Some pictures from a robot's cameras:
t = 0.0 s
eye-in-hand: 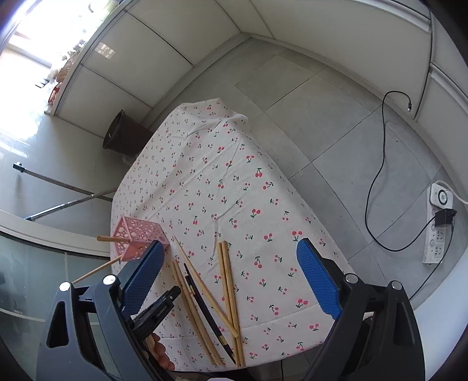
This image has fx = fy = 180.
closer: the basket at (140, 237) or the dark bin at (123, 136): the basket
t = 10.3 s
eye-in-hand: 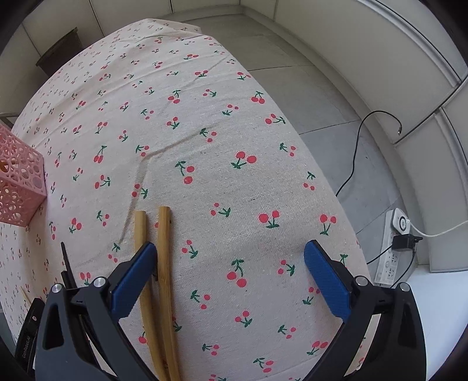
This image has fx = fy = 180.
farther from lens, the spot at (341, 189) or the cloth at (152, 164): the spot at (341, 189)
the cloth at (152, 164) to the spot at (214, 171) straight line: 0.05 metres
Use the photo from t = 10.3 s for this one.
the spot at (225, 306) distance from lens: 0.10 metres
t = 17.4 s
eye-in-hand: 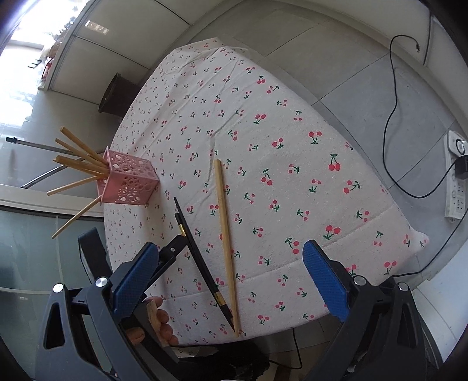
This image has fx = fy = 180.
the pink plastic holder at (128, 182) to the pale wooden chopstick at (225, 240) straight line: 0.19 metres
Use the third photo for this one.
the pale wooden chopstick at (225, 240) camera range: 0.21 metres
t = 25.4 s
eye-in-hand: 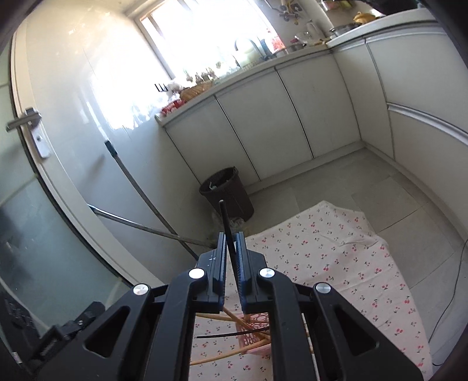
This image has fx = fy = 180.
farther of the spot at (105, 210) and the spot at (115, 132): the spot at (115, 132)
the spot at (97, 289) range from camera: 0.32 metres
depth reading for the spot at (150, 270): 0.61 metres
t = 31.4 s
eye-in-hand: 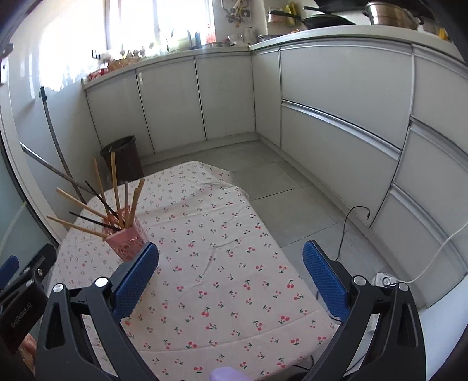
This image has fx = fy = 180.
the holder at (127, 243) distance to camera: 0.30 metres
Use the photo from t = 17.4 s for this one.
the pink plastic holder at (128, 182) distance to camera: 0.27 metres
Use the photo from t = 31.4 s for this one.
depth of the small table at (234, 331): 0.22 metres
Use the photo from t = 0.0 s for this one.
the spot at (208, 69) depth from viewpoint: 1.02 metres
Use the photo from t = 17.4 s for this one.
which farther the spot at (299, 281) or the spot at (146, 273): the spot at (299, 281)
